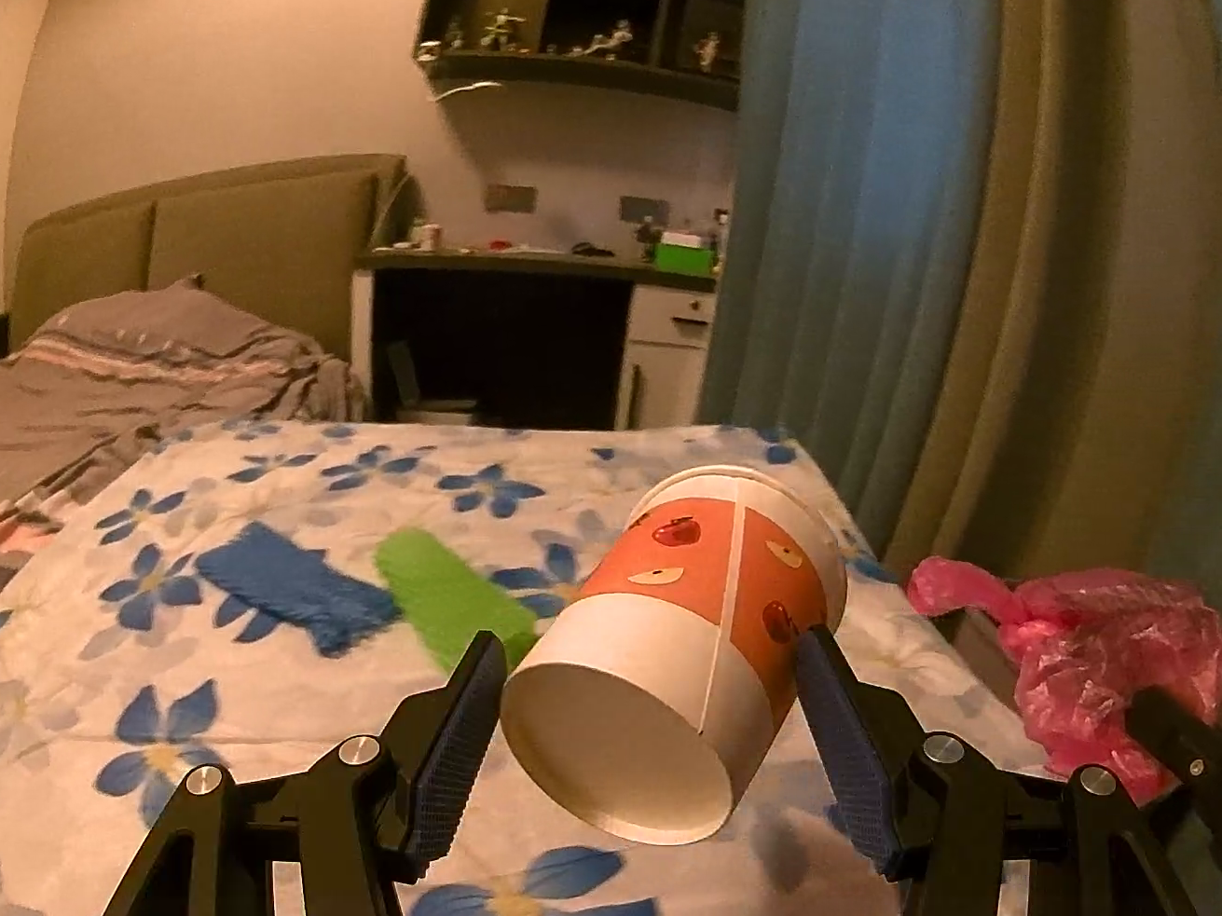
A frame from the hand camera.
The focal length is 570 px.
Which is closer to where the photo was taken from, the desk near [540, 314] or the green sponge near [453, 594]? Reply in plain English. Answer: The desk near [540, 314] and the green sponge near [453, 594] differ in depth, and the closer of them is the green sponge.
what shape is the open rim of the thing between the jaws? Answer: round
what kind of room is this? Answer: It looks like a bedroom, with a bed and a desk in the background.
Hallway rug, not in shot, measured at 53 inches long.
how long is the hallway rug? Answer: 53 inches
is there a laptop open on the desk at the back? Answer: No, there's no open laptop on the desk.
How far from the desk near [540, 314] is the flowered bedsheet near [194, 745]? Reply in plain English. Answer: The vector from the flowered bedsheet near [194, 745] to the desk near [540, 314] has a length of 1385 mm.
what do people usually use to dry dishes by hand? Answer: a dish towel
What's the depth to the flowered bedsheet near [194, 745]? Reply in plain English. Answer: The z-distance from the camera to the flowered bedsheet near [194, 745] is 202 mm.
How wide do my fingers need to spread to hold the paper cup near [688, 652]? Reply in plain English. Answer: Width-wise, the paper cup near [688, 652] comes in at 50 mm.
